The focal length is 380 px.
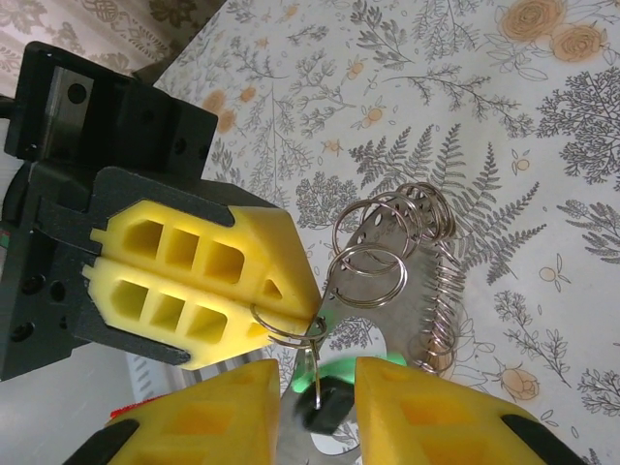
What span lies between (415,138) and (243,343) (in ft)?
0.769

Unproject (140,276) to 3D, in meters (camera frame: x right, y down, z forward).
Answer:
(-0.049, 0.013, 0.106)

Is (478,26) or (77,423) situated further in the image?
(77,423)

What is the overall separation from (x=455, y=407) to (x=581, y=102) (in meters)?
0.252

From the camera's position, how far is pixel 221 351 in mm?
111

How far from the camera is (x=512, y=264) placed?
0.763ft

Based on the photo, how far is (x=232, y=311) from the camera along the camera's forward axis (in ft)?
0.355

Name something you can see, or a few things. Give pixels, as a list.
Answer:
- thin split ring [283, 333]

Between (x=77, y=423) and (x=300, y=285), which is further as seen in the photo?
(x=77, y=423)

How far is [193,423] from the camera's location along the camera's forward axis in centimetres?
7.1

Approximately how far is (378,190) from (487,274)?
4.06 inches

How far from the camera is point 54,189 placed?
0.349 ft

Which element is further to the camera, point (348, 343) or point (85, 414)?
point (85, 414)

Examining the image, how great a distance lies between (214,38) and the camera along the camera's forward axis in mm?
491

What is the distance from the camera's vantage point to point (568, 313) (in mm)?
211

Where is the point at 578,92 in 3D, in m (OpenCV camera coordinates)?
(0.171, -0.090, 0.241)

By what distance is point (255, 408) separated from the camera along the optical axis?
0.067 m

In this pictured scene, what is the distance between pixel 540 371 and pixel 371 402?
18.8cm
